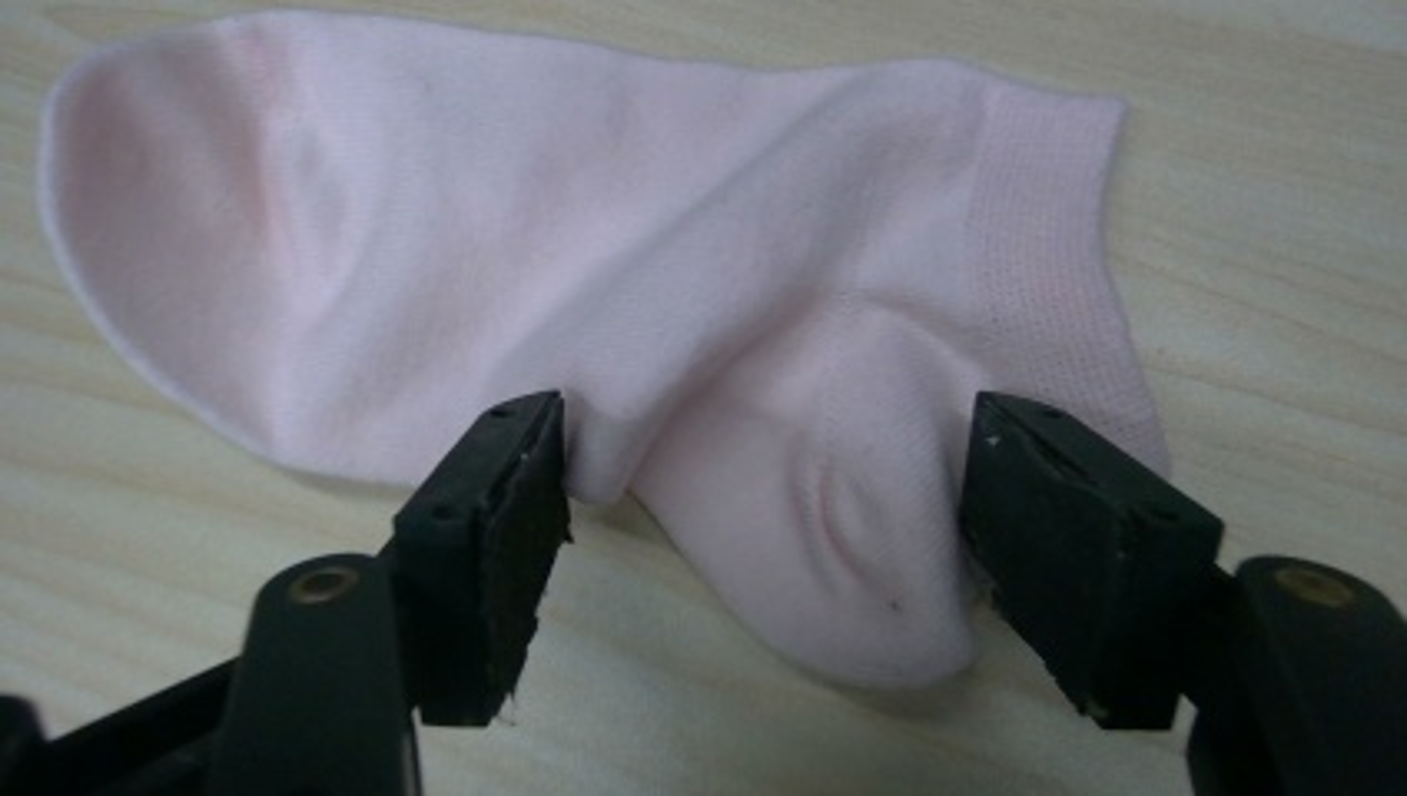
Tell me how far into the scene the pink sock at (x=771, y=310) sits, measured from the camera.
Roughly 12.9 centimeters.
